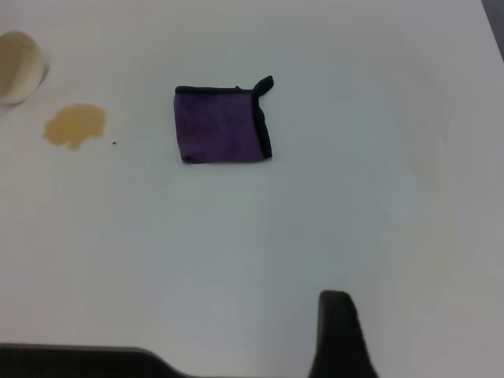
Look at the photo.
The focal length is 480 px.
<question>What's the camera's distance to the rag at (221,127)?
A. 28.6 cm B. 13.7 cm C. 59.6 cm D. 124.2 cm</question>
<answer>C. 59.6 cm</answer>
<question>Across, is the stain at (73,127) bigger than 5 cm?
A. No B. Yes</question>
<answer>B. Yes</answer>
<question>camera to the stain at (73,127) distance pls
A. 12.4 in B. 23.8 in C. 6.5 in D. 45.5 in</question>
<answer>B. 23.8 in</answer>
